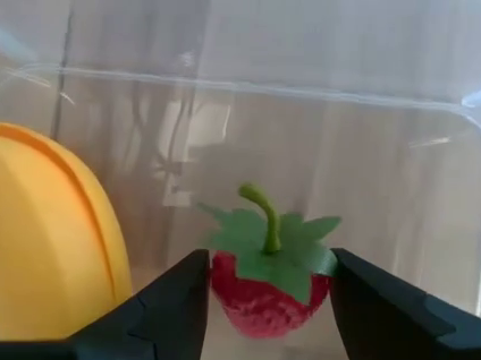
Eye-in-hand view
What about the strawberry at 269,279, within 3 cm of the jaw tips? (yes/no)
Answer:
yes
